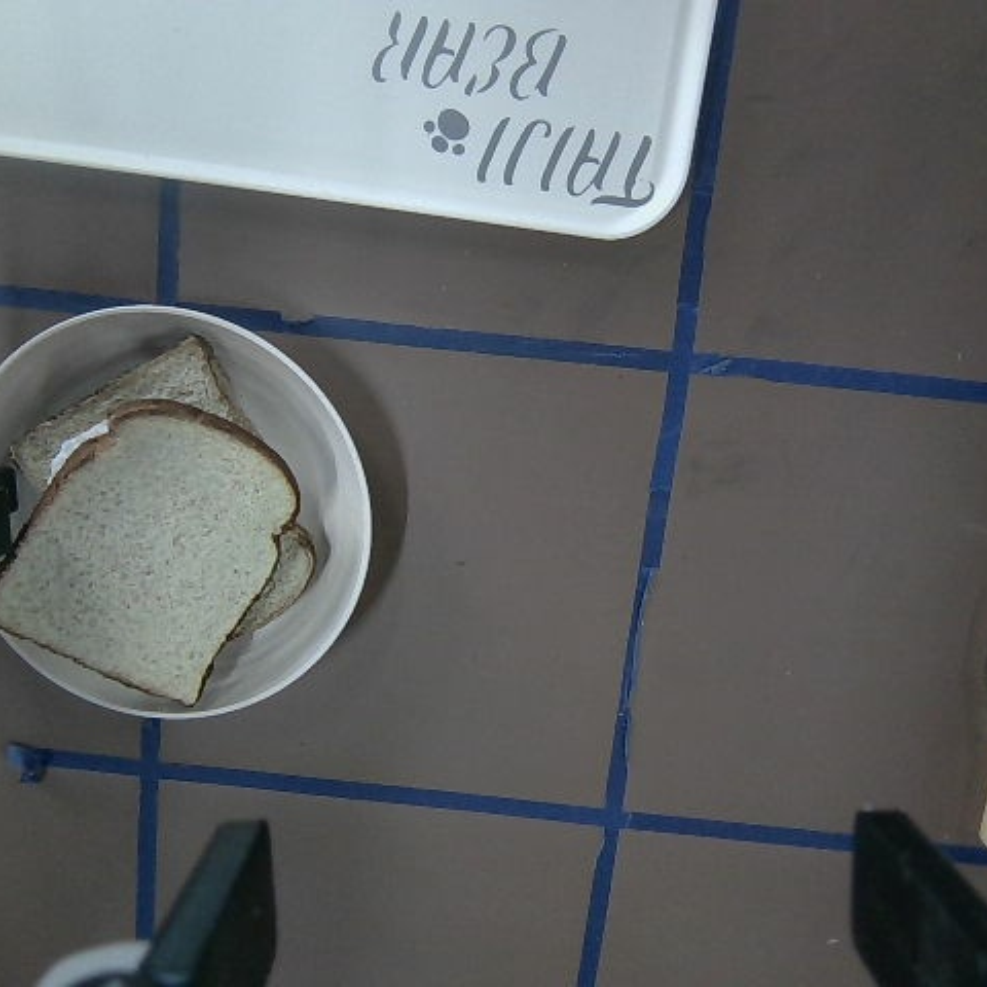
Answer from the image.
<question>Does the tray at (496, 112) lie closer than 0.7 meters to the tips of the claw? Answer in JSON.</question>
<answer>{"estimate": true}</answer>
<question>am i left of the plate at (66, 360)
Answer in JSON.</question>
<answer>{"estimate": false}</answer>
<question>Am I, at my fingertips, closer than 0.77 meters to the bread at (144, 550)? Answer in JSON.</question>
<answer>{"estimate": true}</answer>
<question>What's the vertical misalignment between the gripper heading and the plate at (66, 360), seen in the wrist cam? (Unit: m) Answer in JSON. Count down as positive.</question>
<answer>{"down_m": -0.087}</answer>
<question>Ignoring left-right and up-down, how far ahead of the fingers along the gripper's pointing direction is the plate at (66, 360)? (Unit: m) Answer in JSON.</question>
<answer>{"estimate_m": 0.296}</answer>
